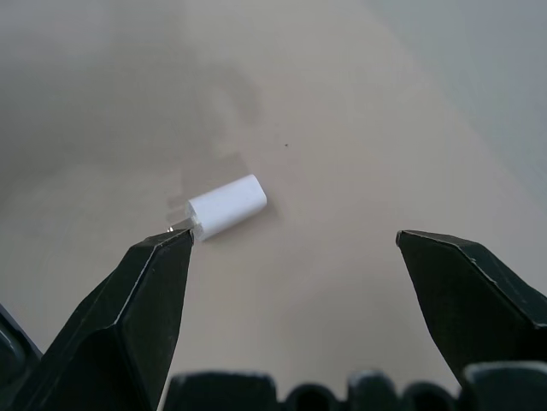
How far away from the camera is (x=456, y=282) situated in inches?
2.93

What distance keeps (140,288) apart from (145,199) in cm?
16.6

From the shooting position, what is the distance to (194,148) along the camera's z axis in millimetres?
245

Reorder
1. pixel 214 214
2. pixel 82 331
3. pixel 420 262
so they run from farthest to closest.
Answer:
pixel 214 214 → pixel 420 262 → pixel 82 331

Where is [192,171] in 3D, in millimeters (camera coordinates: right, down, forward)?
(-54, -23, 239)

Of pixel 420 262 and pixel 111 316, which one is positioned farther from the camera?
pixel 420 262

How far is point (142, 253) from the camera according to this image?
7.4 centimetres

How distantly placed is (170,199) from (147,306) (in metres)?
0.167

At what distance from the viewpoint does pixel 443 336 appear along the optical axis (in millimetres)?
80

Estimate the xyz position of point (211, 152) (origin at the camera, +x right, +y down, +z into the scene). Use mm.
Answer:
(-42, -38, 248)

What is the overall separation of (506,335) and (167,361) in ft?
0.229

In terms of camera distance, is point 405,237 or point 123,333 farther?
point 405,237

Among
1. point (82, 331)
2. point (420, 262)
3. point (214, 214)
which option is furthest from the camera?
point (214, 214)

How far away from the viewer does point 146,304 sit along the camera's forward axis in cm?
6.7

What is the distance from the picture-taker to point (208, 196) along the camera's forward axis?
0.218 metres

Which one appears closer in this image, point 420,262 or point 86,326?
point 86,326

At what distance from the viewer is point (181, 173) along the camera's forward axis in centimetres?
23.6

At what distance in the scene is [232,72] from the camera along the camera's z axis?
27.4cm

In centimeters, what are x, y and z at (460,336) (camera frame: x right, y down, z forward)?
(4.2, 2.9, 7.3)

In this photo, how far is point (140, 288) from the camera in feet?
0.212

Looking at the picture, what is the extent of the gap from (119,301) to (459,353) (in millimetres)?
72

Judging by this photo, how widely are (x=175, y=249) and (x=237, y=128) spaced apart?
18.9 centimetres

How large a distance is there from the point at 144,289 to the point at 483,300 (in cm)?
6.7
